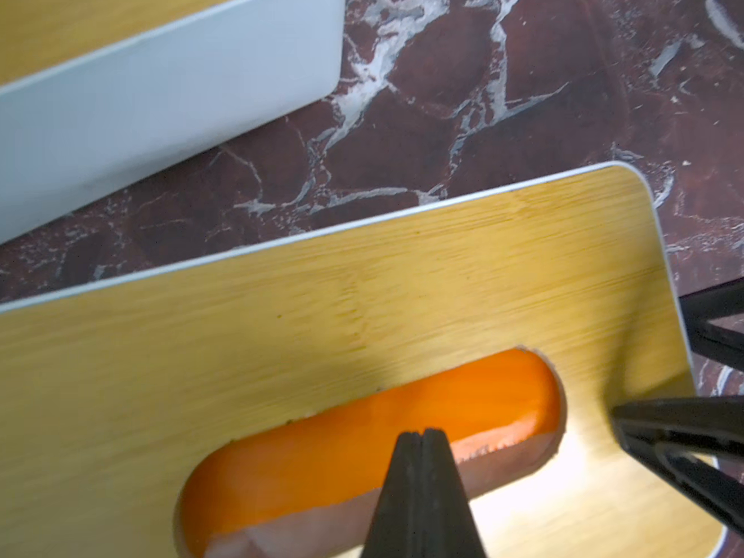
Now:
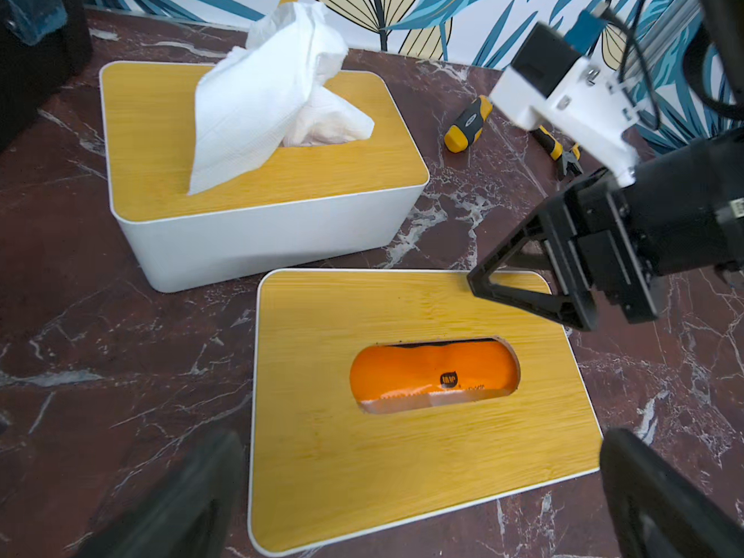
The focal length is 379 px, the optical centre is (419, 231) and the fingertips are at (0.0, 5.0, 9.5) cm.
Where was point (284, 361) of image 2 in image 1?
[2, 546]
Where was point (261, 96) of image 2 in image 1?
out of view
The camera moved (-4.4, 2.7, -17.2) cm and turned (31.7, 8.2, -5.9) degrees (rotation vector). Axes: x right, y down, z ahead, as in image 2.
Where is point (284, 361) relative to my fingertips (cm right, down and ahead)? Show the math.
In image 1: (2, 546)
Lens distortion: small
Corrected for the turn = (2, 546) rotated by (-31.7, -8.2, 5.9) degrees = (-1319, 1665)
Disparity in x = -1319 - 284 = -1603 px
Pixels from centre = -1319 - 419 = -1738 px
Depth = (focal length · move right - pixels from centre · move ahead) / disparity = (379 · (-4.4) - (-1738) · (-17.2)) / (-1603) = (-1667.6 - 29893.6) / (-1603) = -31561.2 / (-1603) = 19.7 cm
Right of the camera ≈ -7.0 cm
Down from the camera ≈ 6.4 cm
Offset = (right, down, depth) - fingertips = (-7.0, 6.4, 19.7) - (0.0, 5.0, 9.5) = (-7.0, 1.4, 10.2) cm
Is that point where the fingertips would close? no
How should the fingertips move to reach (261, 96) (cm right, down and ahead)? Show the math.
In image 1: out of view, so can't triangulate
Depth ≈ 20.6 cm
Right of the camera ≈ -8.6 cm
Down from the camera ≈ -6.9 cm
Offset = (right, down, depth) - fingertips = (-8.6, -6.9, 20.6) - (0.0, 5.0, 9.5) = (-8.6, -11.9, 11.1) cm
Is that point where the fingertips would close? no
